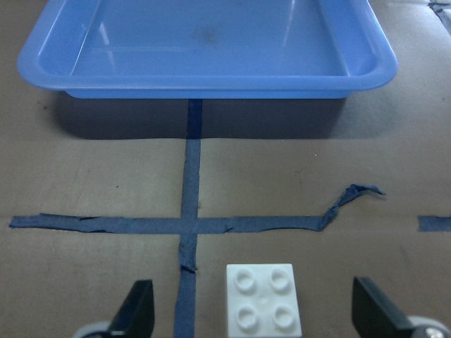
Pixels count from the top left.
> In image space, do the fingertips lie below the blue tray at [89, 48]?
yes
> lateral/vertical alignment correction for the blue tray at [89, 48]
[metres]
left 0.131 and up 0.150
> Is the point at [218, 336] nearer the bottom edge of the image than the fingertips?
yes
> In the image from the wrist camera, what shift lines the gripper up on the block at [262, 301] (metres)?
right 0.004 and down 0.001
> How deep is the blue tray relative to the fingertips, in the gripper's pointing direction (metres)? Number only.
0.135
